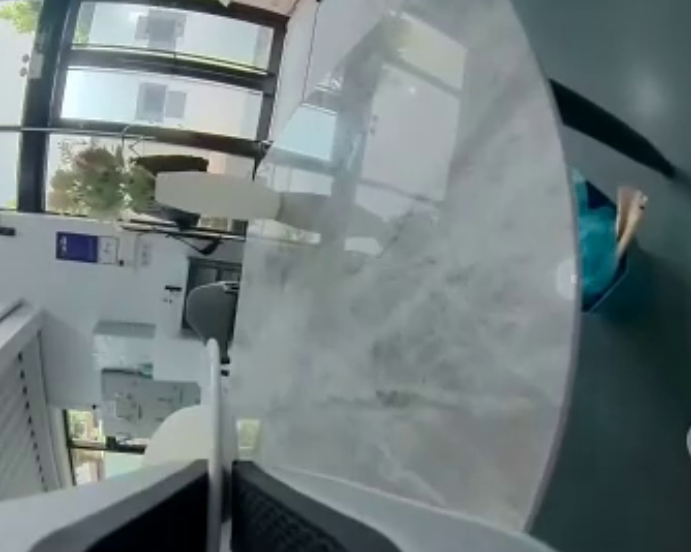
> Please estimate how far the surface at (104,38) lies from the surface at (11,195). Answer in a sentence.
The Euclidean distance from the surface at (104,38) to the surface at (11,195) measures 207.6 cm.
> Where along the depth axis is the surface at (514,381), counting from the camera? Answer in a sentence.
The distance between the lens and the surface at (514,381) is 15.5 cm.
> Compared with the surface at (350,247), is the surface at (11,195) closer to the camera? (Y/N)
N
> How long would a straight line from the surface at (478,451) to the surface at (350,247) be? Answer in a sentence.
The estimated distance from the surface at (350,247) to the surface at (478,451) is 21.0 cm.
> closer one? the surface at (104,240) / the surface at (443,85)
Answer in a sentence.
Between the surface at (104,240) and the surface at (443,85), the one that comes first in depth is the surface at (443,85).
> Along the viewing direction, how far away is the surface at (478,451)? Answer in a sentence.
The distance from the camera to the surface at (478,451) comes out to 16.1 cm.
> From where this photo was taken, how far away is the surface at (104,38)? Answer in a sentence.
The photo places the surface at (104,38) at a depth of 230.2 cm.
